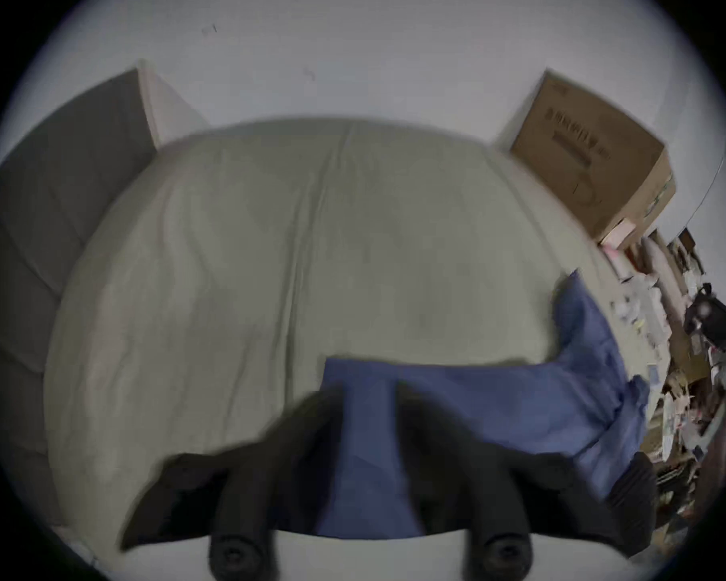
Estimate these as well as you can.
[request] How far off is the spot at (488,297) from whoever took this picture?
[reply] 27.1 cm
[request] Tell me the distance from the viewpoint to the spot at (267,306).
[reply] 22.8 cm
[request] I'd like the distance from the camera to the spot at (473,215).
[reply] 36.4 cm
[request] Camera-to-spot at (170,312) range?
[reply] 20.6 cm
